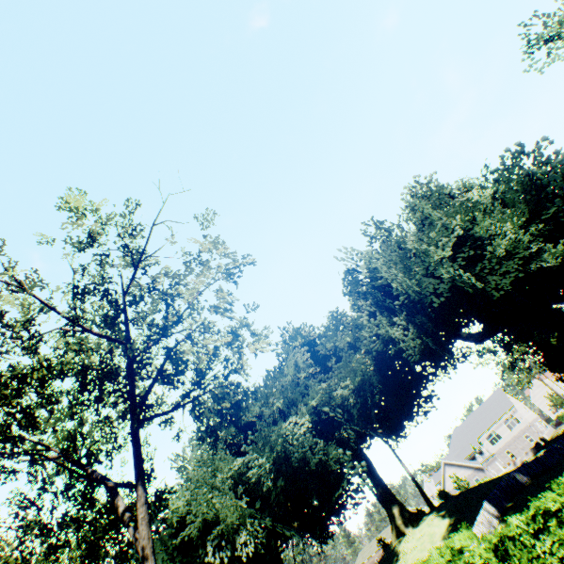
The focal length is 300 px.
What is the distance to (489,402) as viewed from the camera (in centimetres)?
6779

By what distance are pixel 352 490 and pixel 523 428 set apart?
51.2 m

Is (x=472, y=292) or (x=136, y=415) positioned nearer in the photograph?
(x=136, y=415)

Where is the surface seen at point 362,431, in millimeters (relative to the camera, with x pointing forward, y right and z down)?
(43236, 11587, 21234)

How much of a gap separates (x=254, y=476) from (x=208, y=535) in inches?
239

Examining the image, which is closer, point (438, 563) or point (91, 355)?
point (91, 355)

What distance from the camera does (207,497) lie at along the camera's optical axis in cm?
2875

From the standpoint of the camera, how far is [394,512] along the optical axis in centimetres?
3830

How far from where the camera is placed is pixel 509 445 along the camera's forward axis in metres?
61.0

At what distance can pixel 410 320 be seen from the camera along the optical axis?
26.1 m

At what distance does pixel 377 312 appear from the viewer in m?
28.5

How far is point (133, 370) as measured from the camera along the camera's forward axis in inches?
584

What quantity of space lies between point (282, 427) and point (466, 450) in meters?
48.8

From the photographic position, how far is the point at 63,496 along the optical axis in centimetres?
1749

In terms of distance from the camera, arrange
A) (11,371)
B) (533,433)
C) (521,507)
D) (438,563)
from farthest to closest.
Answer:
1. (533,433)
2. (521,507)
3. (438,563)
4. (11,371)

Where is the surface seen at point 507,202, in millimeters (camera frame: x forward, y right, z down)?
(23751, 18056, -6356)

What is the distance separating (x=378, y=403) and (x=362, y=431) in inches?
181

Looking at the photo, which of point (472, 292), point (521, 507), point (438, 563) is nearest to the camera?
point (472, 292)

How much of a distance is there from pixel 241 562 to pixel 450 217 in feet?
113

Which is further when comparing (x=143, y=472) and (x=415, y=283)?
(x=415, y=283)

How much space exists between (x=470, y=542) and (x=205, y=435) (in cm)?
2916

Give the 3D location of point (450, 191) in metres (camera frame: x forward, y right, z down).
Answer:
(34.11, 19.40, -10.41)

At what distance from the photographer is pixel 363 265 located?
31.5 m
